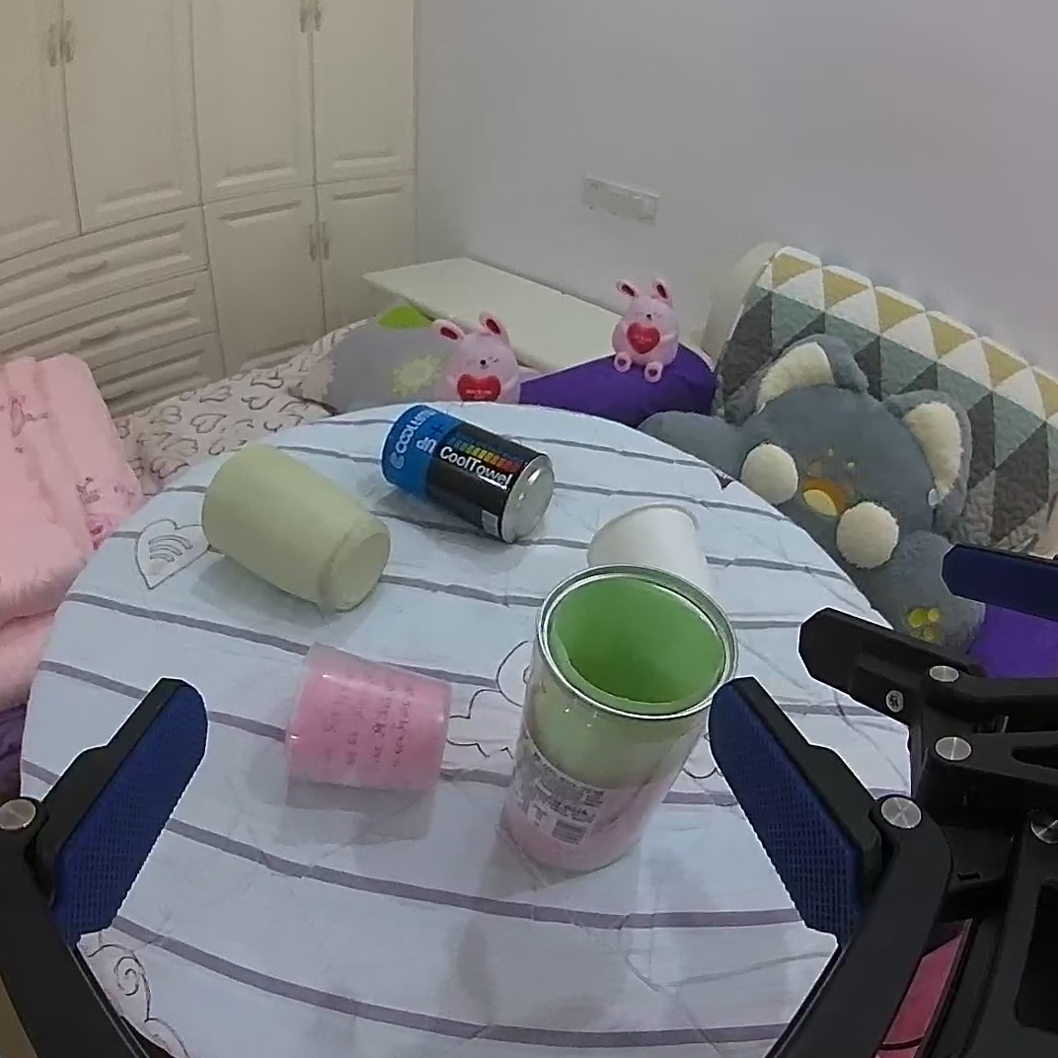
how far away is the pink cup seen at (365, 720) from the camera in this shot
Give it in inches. 9.7 in
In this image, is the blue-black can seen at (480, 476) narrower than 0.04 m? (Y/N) N
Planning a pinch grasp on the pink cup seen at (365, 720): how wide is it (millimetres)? 65 mm
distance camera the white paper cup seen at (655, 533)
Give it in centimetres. 32.6 cm
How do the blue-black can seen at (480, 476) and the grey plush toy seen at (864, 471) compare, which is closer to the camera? the blue-black can
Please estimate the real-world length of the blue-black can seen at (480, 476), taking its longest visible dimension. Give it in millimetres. 122 mm
